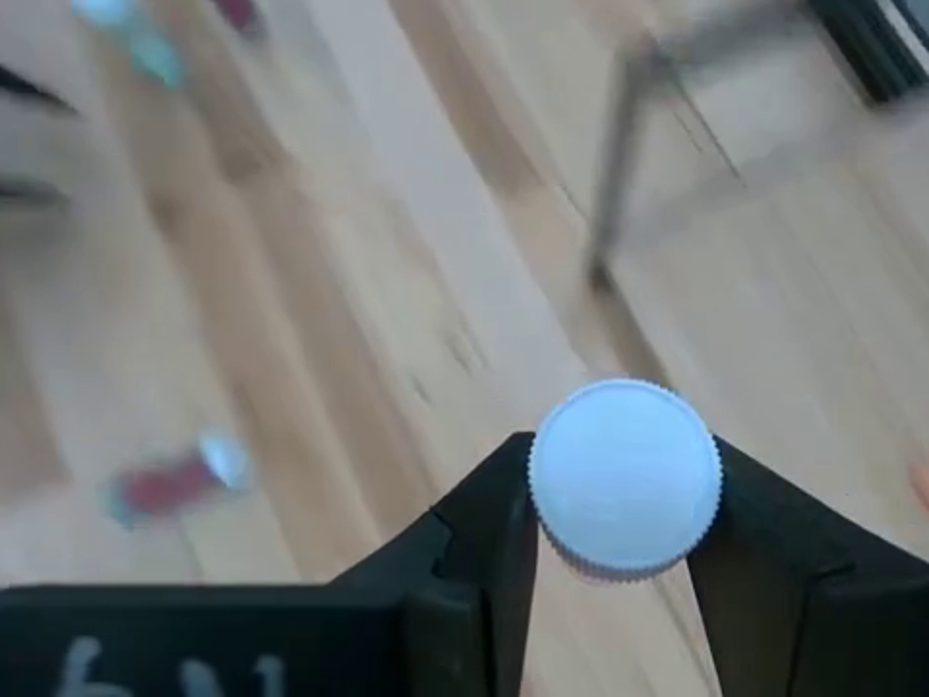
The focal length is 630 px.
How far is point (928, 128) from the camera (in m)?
0.310
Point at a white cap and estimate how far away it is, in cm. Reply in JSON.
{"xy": [624, 463], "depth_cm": 8.4}
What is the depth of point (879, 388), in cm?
28.4
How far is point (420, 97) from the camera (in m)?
0.367
